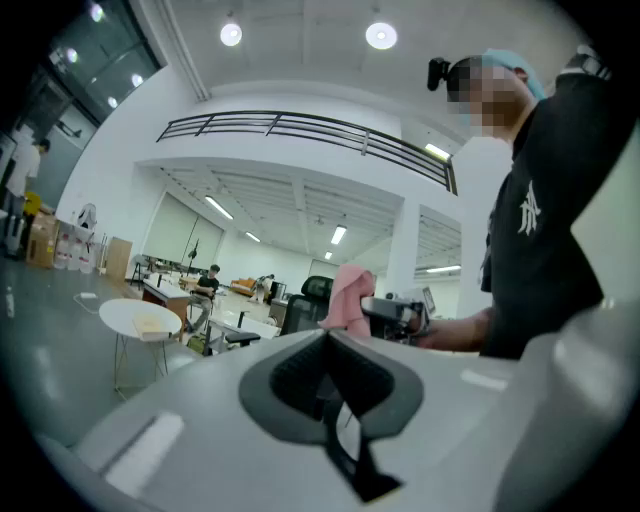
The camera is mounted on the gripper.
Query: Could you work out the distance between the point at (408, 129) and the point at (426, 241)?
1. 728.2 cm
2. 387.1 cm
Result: 2. 387.1 cm
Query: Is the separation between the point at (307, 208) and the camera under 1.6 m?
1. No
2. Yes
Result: 1. No
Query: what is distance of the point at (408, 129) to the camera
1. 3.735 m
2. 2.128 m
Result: 1. 3.735 m
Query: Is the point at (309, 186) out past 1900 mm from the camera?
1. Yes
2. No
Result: 1. Yes
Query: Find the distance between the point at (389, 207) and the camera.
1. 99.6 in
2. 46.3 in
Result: 1. 99.6 in
